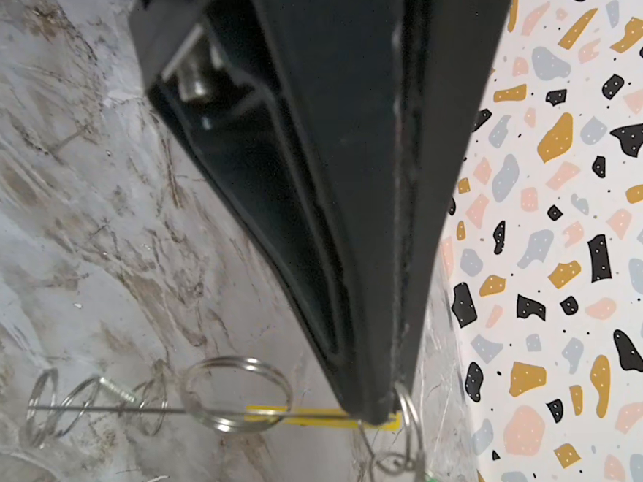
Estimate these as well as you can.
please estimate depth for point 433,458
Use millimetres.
Approx. 522 mm.

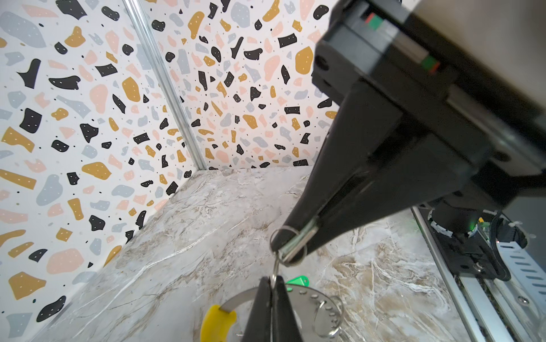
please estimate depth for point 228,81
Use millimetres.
Approx. 651 mm.

